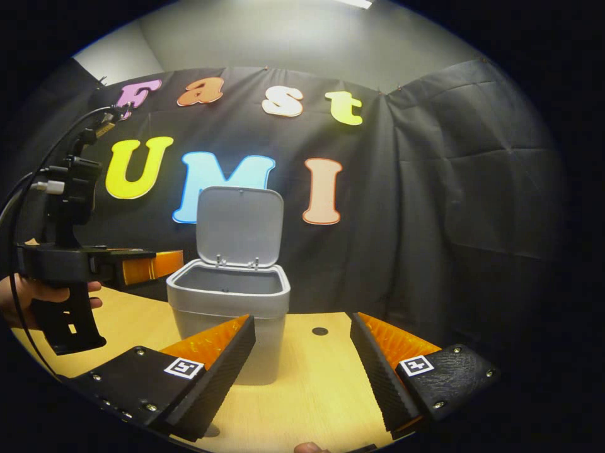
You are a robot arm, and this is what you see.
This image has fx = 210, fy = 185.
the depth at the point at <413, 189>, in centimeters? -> Estimated at 80.8 cm.
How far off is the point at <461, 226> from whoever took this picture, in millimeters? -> Around 603 mm.
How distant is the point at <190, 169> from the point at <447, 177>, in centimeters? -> About 102.2 cm apart.
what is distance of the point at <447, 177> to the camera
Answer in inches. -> That's 26.0 in.
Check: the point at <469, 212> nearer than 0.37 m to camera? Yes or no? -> no
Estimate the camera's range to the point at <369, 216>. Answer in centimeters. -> Around 84.2 cm.
